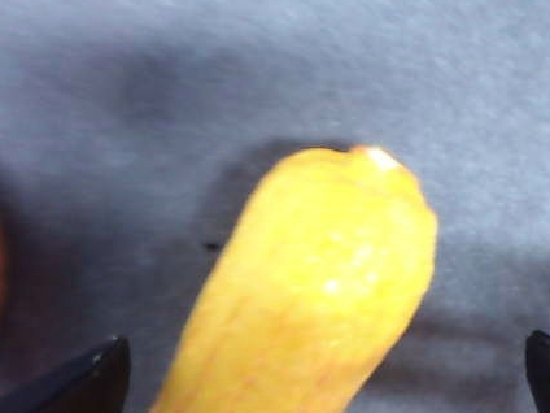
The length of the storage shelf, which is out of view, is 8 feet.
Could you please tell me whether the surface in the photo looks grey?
Yes, it does.
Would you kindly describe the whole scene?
A shiny yellow object with a rounded end lies on a blurry grey surface and runs off the bottom of the view. Dark shapes that look like gripper fingertips appear near the lower left and right edges. A bit of something reddish-brown is also just visible at the left edge.
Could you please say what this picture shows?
A yellow, elongated object with a rounded end, possibly a toy vegetable or fruit, lies on a grey surface.
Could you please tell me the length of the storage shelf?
The storage shelf is 8 feet long.
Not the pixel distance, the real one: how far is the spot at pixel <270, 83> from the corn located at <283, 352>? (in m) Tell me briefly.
I get 0.079 m.
